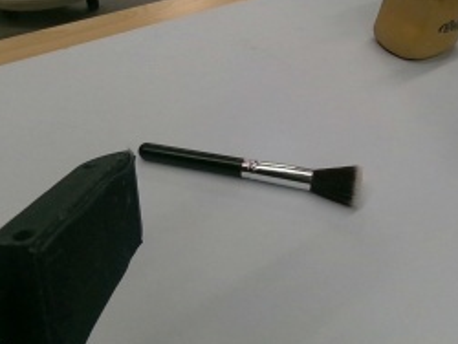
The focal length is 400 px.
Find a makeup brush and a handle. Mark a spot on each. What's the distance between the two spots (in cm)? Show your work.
Makeup brush: pixel (332, 183), depth ≈ 24.7 cm
Handle: pixel (224, 165), depth ≈ 26.1 cm
Difference in the image plane ≈ 6.9 cm
Depth difference = 26.1 - 24.7 = 1.4 cm
Straight-line distance = sqrt(difference in the image plane^2 + depth difference^2) = sqrt(6.9^2 + 1.4^2) = 7.0 cm
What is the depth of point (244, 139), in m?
0.29
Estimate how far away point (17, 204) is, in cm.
24.6
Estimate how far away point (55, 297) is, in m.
0.06
